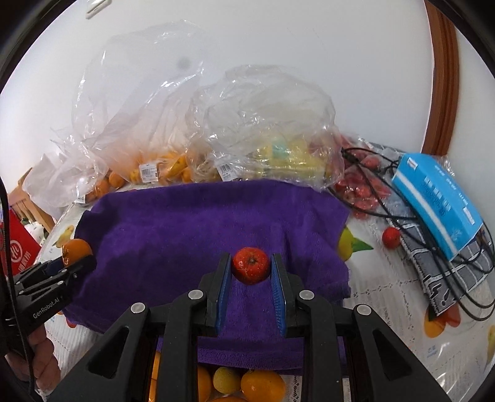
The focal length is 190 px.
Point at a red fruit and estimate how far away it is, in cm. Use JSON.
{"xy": [251, 263], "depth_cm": 11.0}
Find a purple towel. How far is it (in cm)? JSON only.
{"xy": [153, 242], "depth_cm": 22.7}
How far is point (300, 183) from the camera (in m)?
0.227
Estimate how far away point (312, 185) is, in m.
0.220
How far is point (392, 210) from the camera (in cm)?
20.0
